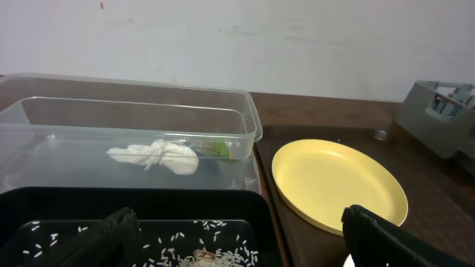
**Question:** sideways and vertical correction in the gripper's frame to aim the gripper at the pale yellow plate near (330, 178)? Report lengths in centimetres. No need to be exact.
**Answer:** Right: 14 cm / down: 15 cm

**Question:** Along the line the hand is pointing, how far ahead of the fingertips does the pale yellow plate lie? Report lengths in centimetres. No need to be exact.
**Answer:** 23 cm

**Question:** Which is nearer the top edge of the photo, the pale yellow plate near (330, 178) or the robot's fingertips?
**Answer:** The pale yellow plate near (330, 178)

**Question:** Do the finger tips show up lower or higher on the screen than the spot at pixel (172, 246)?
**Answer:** Higher

